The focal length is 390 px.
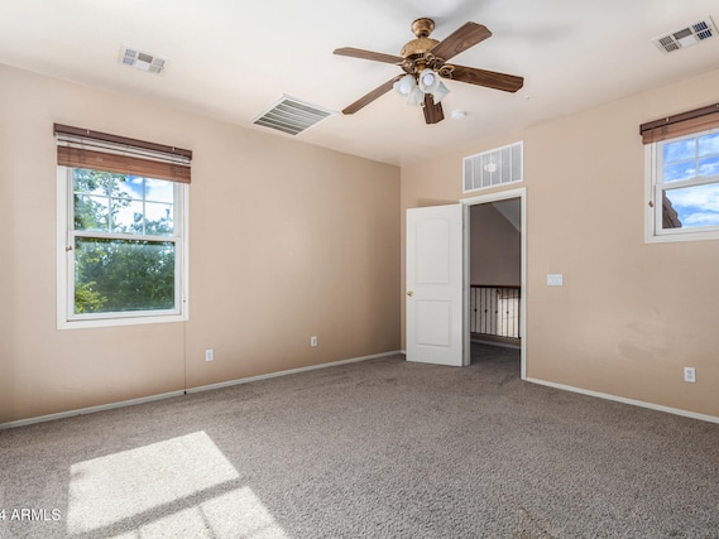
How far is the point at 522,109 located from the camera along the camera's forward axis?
147 inches

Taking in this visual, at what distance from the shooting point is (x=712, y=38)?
8.34 ft

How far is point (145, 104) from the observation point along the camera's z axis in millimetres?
3670

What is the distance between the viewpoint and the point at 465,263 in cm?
489

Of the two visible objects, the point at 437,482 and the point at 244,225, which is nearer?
the point at 437,482

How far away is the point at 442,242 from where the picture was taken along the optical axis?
4983 mm

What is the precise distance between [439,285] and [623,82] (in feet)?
9.24

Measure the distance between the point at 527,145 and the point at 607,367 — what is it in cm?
240

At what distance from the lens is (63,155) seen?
3264 millimetres

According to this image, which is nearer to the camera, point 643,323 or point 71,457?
point 71,457

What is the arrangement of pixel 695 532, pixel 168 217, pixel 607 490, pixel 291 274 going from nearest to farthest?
pixel 695 532 → pixel 607 490 → pixel 168 217 → pixel 291 274

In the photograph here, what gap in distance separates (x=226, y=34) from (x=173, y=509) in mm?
2858

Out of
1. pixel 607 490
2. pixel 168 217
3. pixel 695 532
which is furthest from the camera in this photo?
pixel 168 217

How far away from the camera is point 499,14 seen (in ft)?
7.79

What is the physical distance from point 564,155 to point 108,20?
12.9 ft

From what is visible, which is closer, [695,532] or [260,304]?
[695,532]

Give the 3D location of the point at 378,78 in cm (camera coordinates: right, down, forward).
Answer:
(16, -157, 321)

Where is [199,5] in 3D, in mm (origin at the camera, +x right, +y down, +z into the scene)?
(-957, -1581, 2385)

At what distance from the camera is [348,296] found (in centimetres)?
517

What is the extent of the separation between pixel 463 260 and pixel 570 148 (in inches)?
67.6

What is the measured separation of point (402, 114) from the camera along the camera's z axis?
12.7 feet

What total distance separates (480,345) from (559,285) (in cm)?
263

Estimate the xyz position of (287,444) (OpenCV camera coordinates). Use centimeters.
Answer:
(-49, 120, 270)
